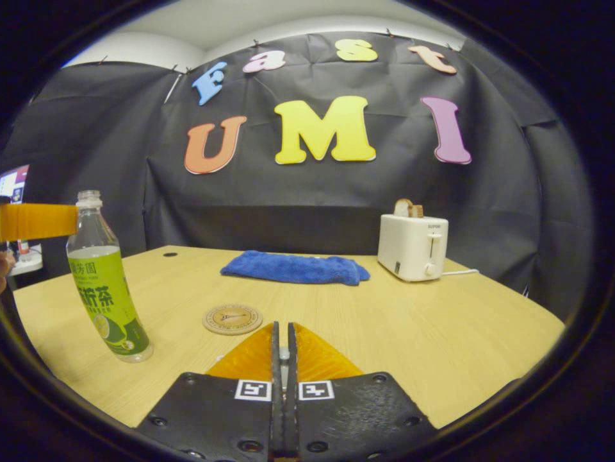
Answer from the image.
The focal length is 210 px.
From where this photo was taken, how far away is the spot at x=238, y=365? Answer in a sentence.
It's roughly 78 mm from the lens.
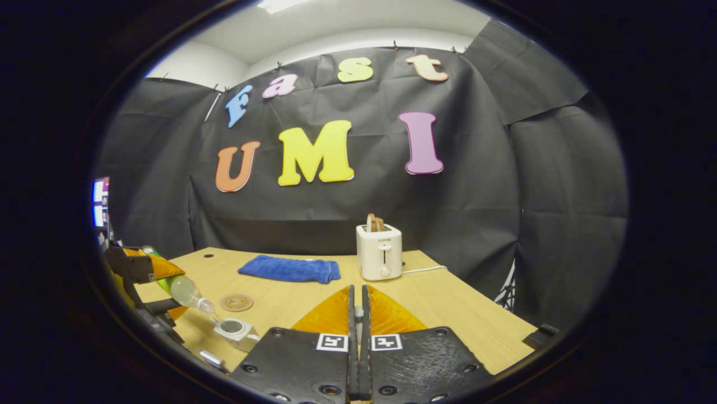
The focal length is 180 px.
From where this photo was taken, how far away is the spot at x=243, y=218? Answer in a sentence.
It's roughly 848 mm from the lens.
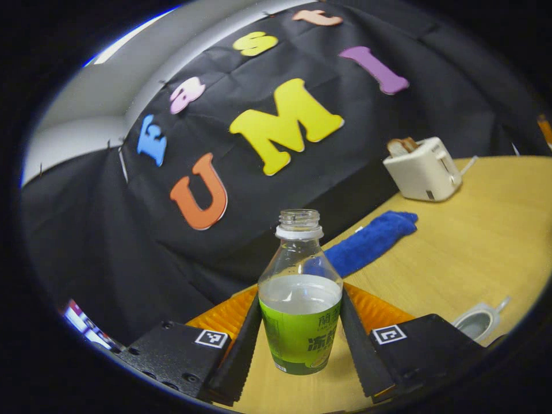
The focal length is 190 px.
From where this photo was taken, how far away is the spot at x=163, y=247? Answer in a sentence.
It's roughly 757 mm from the lens.
